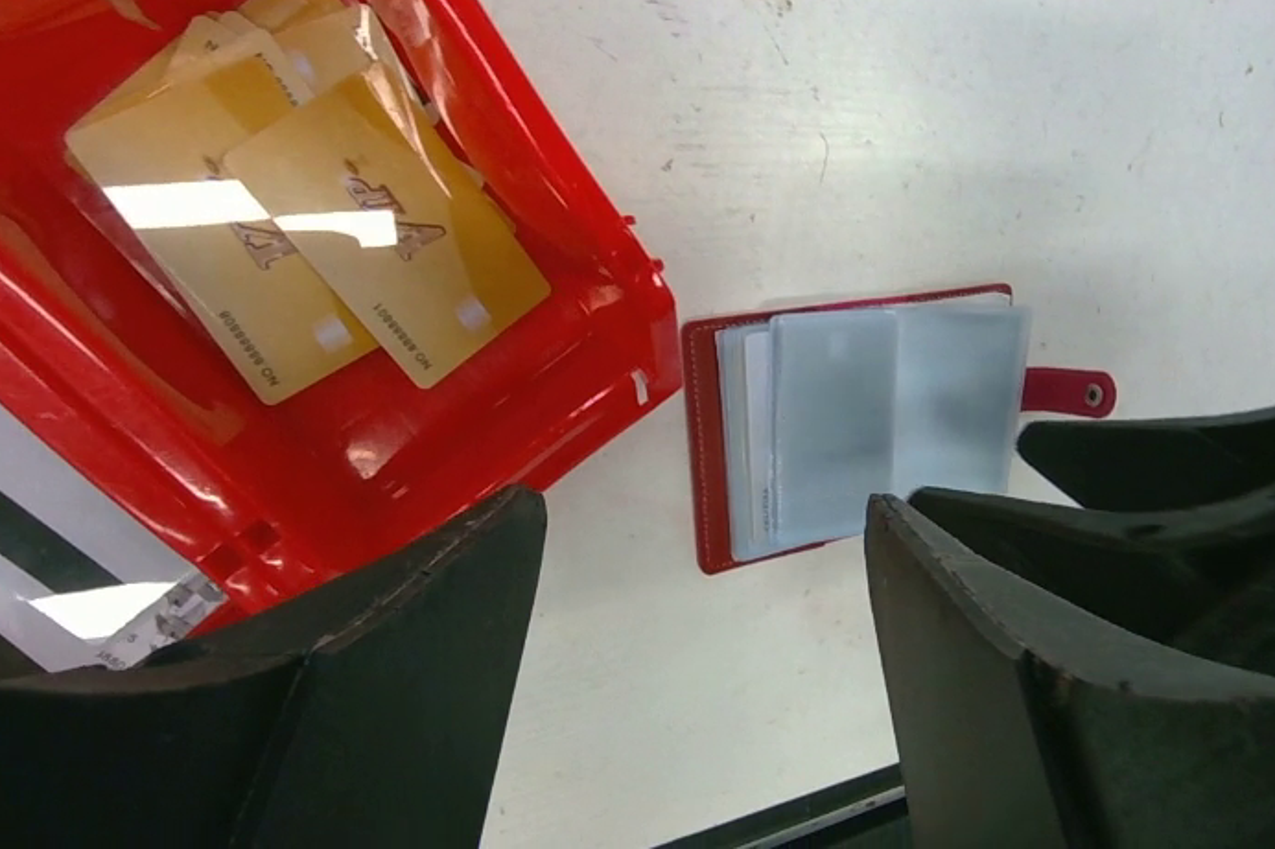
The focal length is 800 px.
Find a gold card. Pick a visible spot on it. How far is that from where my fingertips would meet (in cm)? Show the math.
Where the fingertips would meet: pixel (699, 507), depth: about 14.9 cm
Gold card: pixel (349, 168), depth: about 23.5 cm
Forward = object depth - fingertip depth = 23.5 - 14.9 = 8.6 cm
Right of the fingertips: about -10.7 cm
Down from the fingertips: about -9.1 cm
Total distance = sqrt(forward^2 + right^2 + down^2) = sqrt(8.6^2 + (-10.7)^2 + (-9.1)^2) = 16.5 cm
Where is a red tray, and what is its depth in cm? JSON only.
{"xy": [72, 304], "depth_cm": 17.0}
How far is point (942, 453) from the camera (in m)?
0.35
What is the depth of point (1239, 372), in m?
0.45
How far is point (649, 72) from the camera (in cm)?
27.8
